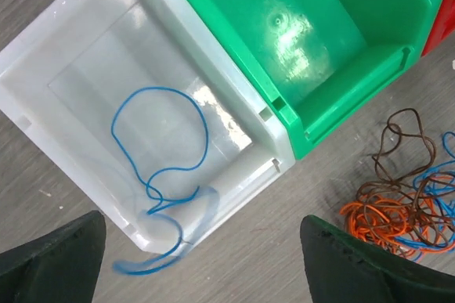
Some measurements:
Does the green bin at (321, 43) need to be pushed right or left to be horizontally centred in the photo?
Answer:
left
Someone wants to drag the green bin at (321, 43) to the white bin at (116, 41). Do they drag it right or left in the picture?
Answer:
left
